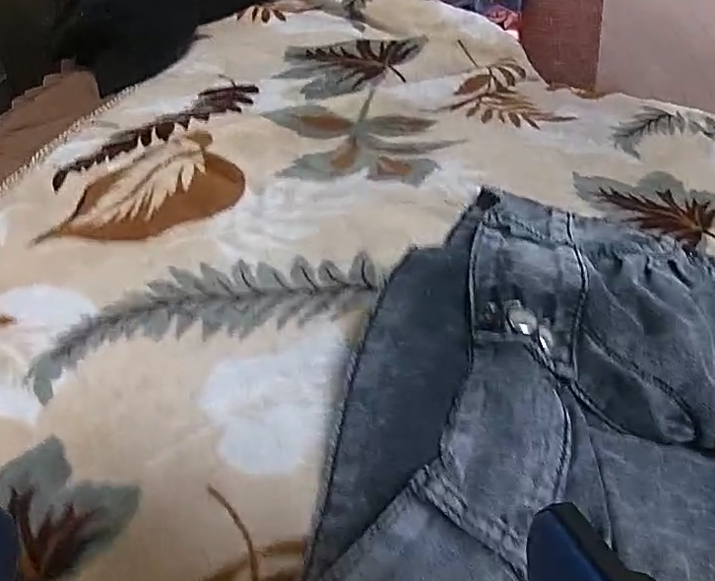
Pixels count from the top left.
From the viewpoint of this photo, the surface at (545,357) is 30.3cm away.
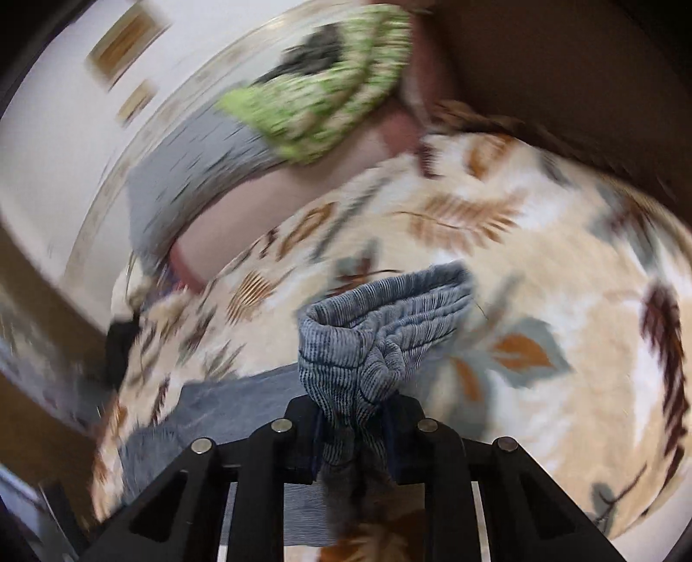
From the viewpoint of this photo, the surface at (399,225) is 35.5cm away.
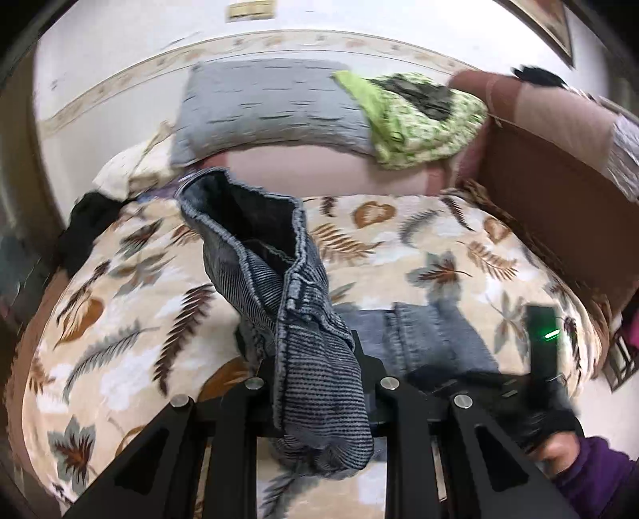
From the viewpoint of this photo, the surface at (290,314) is 7.8cm away.
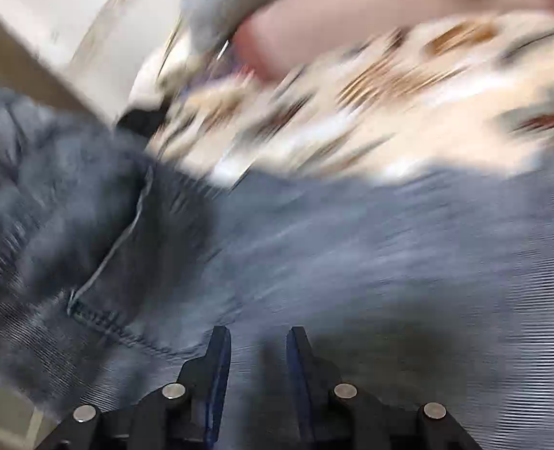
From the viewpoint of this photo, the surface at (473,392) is 8.8cm away.
